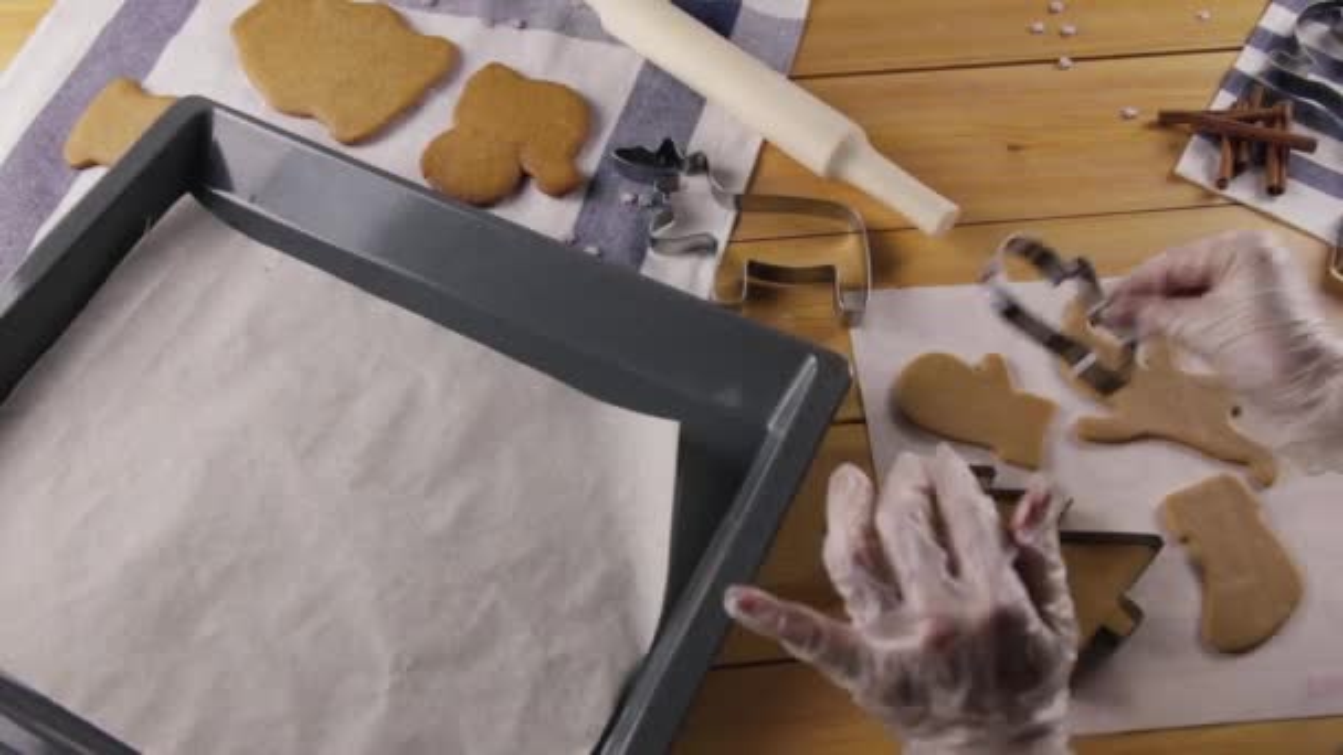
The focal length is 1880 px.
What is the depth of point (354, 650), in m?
0.806
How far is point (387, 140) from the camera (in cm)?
98.1
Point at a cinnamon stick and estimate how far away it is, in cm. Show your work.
Position in the image: (1251, 133)
Opposite edges: (1191, 120), (1315, 146)
Apparent size = √((1315 − 1191)² + (146 − 120)²) = 127 px
Physical size ≈ 6.5 cm
Distance from the camera = focal length × physical size / apparent size = 1880 × 6.5 / 127 = 96.2 cm
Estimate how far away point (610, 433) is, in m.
0.863
